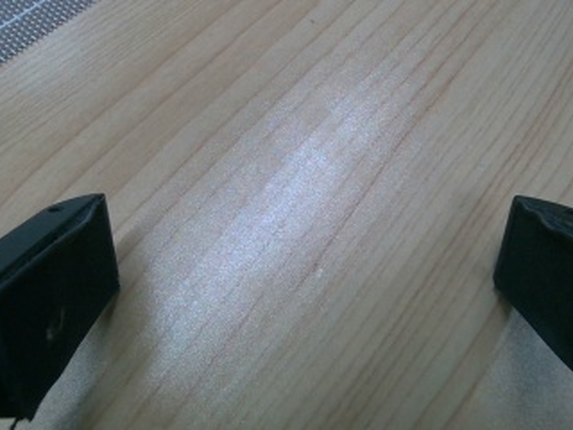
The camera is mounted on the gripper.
Please tell me the depth of the surface at (185, 280) as seen from the camera. Answer in cm. Round it. Say it as you would aloud.
Answer: Ten centimetres
How far into the scene is the surface at (298, 387), counting from the camera in cm? Round it. Say it as you would aloud.
Answer: Nine centimetres
Looking at this photo, is the surface at (459, 51) or the surface at (364, 405) farther from where the picture was taken?
Answer: The surface at (459, 51)
Which has the larger depth value, the surface at (303, 395) or the surface at (359, 180)?
Answer: The surface at (359, 180)
So how far away from us is the surface at (85, 192) in this picture in cm? Round it. Say it as you would aloud.
Answer: Eleven centimetres
